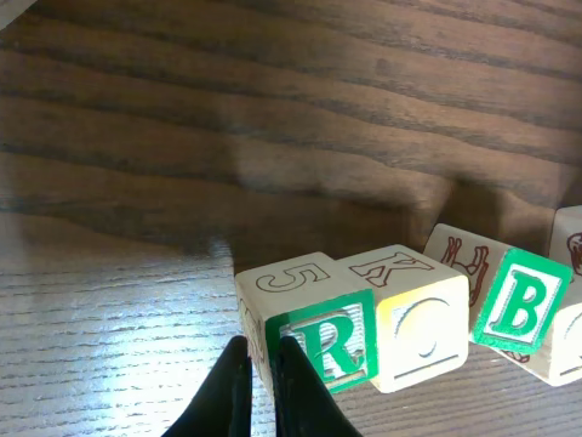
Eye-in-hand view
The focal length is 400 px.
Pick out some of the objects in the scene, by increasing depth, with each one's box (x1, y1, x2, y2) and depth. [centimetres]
1. wooden alphabet block: [235, 252, 378, 393], 9.4 cm
2. wooden alphabet block: [337, 245, 468, 393], 10.3 cm
3. wooden alphabet block: [424, 225, 572, 354], 11.5 cm

